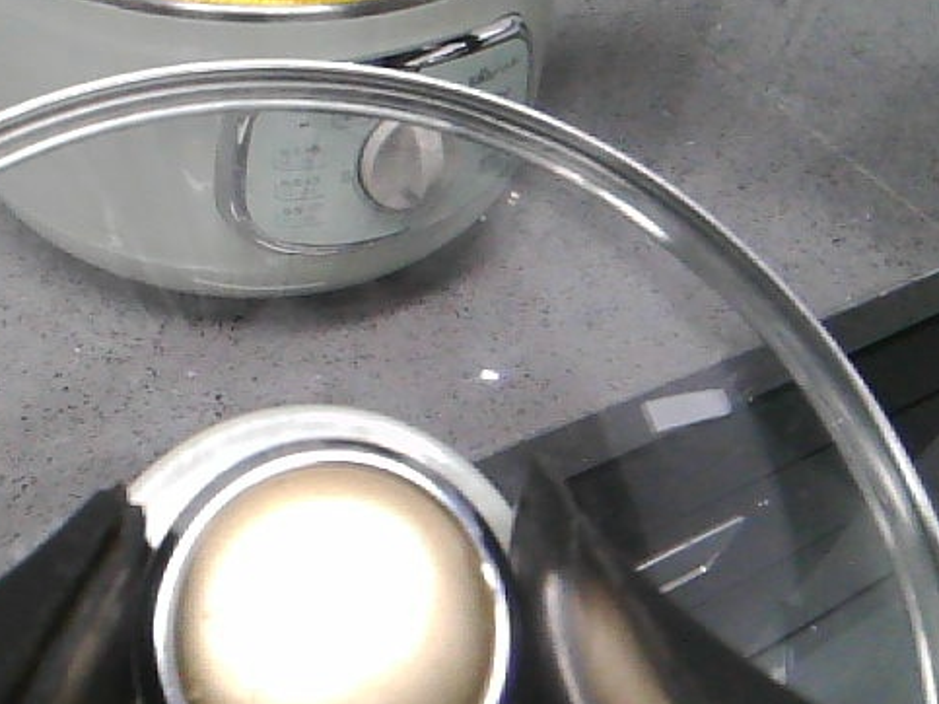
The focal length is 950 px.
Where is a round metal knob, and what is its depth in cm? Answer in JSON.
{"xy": [401, 154], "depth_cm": 31.4}
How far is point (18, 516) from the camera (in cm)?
31.8
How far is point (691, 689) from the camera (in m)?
0.078
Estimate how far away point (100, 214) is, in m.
0.343
